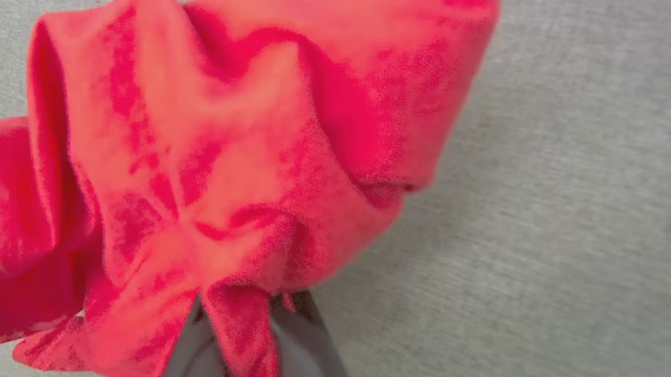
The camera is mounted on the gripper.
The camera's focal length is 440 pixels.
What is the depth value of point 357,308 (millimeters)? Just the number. 160
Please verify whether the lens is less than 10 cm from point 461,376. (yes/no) no
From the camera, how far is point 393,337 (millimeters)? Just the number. 155
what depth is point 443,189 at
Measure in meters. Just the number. 0.159
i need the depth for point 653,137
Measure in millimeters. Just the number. 147
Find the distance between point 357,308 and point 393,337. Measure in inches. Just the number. 0.6
